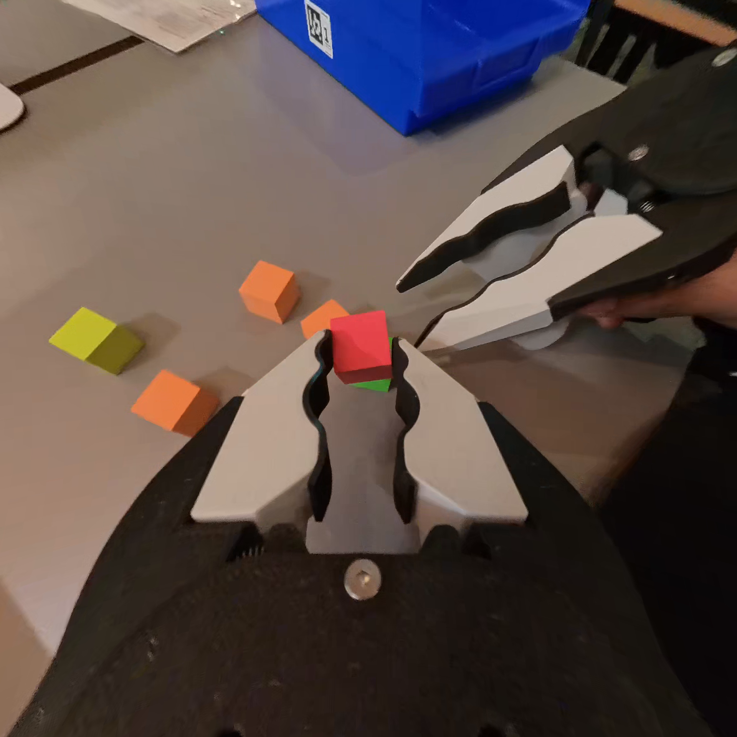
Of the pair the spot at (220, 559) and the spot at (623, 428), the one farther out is the spot at (623, 428).
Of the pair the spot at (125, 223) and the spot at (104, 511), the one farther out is the spot at (125, 223).
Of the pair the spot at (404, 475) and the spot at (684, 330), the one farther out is the spot at (684, 330).
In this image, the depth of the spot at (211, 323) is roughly 8.2 inches.
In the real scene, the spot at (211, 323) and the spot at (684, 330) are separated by 13.1 inches, point to point.
